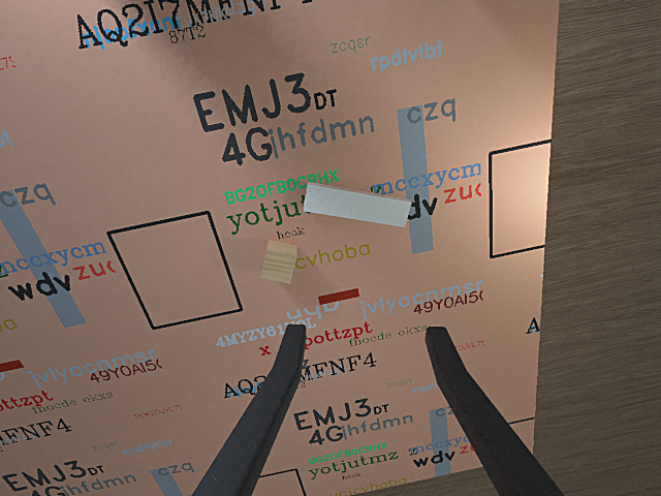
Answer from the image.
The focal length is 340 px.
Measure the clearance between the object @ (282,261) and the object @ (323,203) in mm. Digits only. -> 39
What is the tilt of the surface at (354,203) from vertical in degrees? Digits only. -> 90
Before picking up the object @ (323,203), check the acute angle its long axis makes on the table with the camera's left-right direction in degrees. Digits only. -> 11
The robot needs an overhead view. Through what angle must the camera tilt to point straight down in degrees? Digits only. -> 23
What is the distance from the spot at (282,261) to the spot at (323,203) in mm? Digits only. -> 65
